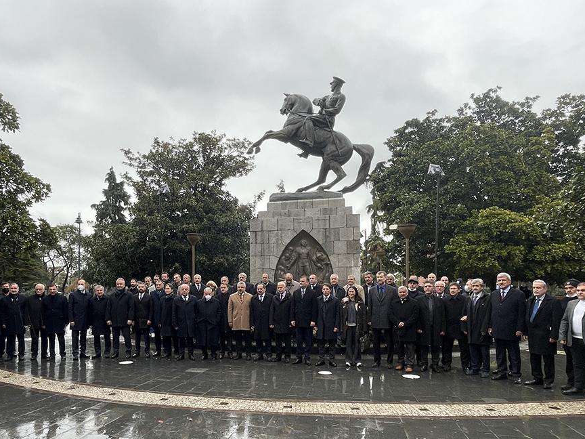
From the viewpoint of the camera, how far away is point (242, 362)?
400 inches

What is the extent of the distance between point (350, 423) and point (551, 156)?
85.2 ft

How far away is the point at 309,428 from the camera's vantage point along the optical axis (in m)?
5.55

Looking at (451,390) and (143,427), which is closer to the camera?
(143,427)

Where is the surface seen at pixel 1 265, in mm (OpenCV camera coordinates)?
(-20524, 3266, 31733)

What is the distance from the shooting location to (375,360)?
382 inches

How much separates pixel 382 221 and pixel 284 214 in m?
17.2

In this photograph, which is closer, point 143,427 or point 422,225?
point 143,427

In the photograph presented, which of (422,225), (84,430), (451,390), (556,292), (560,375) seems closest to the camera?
(84,430)

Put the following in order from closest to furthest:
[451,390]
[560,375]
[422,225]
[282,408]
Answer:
[282,408]
[451,390]
[560,375]
[422,225]

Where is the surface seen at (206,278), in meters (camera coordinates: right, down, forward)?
(-5.20, 3.56, 27.69)

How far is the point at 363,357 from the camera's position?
35.2 feet

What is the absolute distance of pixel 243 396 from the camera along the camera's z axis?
6994mm

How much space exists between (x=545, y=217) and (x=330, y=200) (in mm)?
5440

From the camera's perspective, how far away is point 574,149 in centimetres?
2856

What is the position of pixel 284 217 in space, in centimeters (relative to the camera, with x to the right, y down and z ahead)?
(-26, -7, 1379)

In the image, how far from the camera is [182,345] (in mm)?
10494

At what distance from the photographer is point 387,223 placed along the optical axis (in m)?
28.0

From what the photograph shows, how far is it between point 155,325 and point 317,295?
391cm

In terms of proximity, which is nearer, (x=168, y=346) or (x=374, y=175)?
(x=168, y=346)

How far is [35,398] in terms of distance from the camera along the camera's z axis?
269 inches

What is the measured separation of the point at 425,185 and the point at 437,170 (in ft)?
30.6

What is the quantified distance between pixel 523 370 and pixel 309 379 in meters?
4.54
